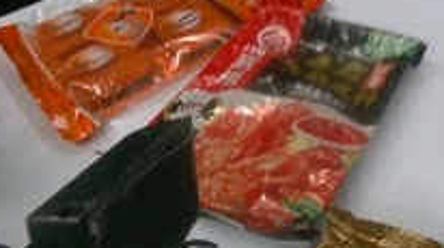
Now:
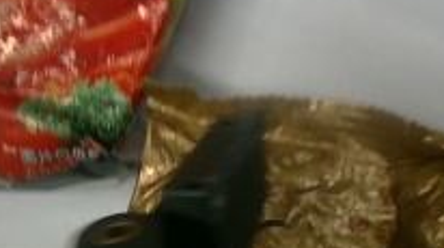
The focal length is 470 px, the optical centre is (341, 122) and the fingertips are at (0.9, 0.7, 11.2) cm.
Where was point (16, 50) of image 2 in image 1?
[282, 178]
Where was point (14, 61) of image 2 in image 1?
[280, 182]
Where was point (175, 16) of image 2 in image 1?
[346, 180]
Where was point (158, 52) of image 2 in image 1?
[333, 194]
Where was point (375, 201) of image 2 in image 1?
out of view
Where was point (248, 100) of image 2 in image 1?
[373, 223]
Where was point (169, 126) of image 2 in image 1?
[335, 226]
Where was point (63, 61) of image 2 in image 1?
[299, 187]
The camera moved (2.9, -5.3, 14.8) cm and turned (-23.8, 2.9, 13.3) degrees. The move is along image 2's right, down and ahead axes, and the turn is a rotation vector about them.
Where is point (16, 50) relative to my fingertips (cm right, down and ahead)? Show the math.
Match in image 1: (282, 178)
Lens distortion: small
With the camera's turn undone = (282, 178) rotated by (23.8, -2.9, -13.3) degrees = (247, -4)
Shift in x = 247 - 16 = 231 px
Pixels from centre = 247 - 341 = -94 px
Depth = (focal length * move right - pixels from centre * move ahead) / shift = (470 * 2.9 - (-94) * 14.8) / 231 = (1363 - (-1391.2)) / 231 = 2754.2 / 231 = 11.9 cm
Right of the camera = (x - centre x) * depth / focal length = (16 - 341) * 11.9 / 470 = -8.2 cm
Down from the camera = (y - centre y) * depth / focal length = (50 - 122) * 11.9 / 470 = -1.8 cm
From the fingertips = (right, down, depth) - fingertips = (-8.2, -1.8, 11.9) - (0.9, 0.7, 11.2) = (-9.1, -2.5, 0.7) cm
Would the fingertips close on that exact spot? no
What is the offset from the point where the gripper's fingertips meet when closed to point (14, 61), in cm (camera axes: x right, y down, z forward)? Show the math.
Match in image 1: (280, 182)
Lens distortion: small
With the camera's turn undone = (280, 182) rotated by (23.8, -2.9, -13.3) degrees = (246, 0)
Shift in x = 246 - 14 = 232 px
Pixels from centre = 246 - 341 = -95 px
Depth = (focal length * move right - pixels from centre * move ahead) / shift = (470 * 2.9 - (-95) * 14.8) / 232 = (1363 - (-1406)) / 232 = 2769 / 232 = 11.9 cm
Right of the camera = (x - centre x) * depth / focal length = (14 - 341) * 11.9 / 470 = -8.3 cm
Down from the camera = (y - centre y) * depth / focal length = (61 - 122) * 11.9 / 470 = -1.5 cm
From the fingertips = (right, down, depth) - fingertips = (-8.3, -1.5, 11.9) - (0.9, 0.7, 11.2) = (-9.2, -2.2, 0.7) cm
Would the fingertips close on that exact spot? no
